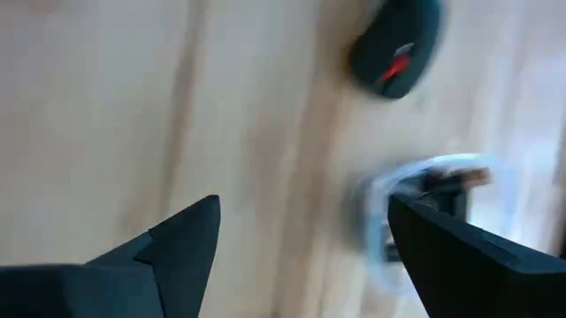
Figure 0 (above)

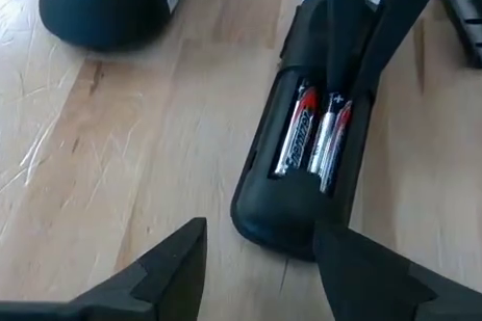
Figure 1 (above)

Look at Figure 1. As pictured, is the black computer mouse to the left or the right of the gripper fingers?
left

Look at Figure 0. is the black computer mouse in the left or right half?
right

